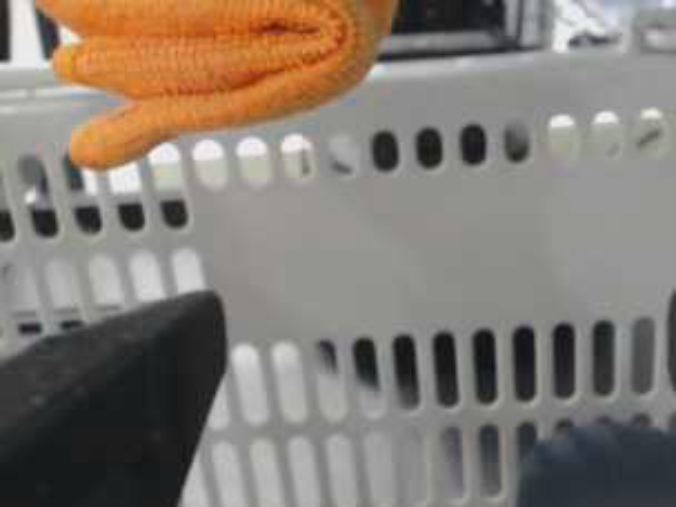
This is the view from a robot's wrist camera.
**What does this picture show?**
A close view of a pale grey plastic basket-like side with rows of slots, with folded orange fabric at the top and dark, blurry shapes at the lower left and lower right.

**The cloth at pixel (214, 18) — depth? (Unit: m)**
0.26 meters

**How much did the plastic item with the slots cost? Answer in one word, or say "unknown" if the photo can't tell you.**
Unknown

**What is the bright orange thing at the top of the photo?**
It looks like a folded piece of ribbed, knitted fabric.

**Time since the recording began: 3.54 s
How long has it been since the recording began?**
It has been 3.54 s since the recording began.

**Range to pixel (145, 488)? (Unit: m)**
0.15 meters

